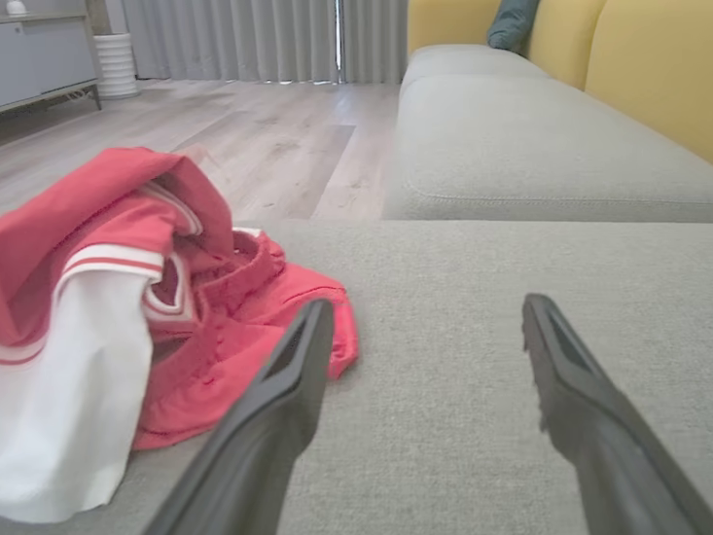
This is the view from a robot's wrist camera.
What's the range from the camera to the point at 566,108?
around 1.022 m

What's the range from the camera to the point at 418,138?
around 0.887 m

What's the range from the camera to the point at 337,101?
around 3.049 m

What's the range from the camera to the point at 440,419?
around 0.250 m

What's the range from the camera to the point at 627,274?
around 0.354 m

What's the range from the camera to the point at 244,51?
around 3.726 m

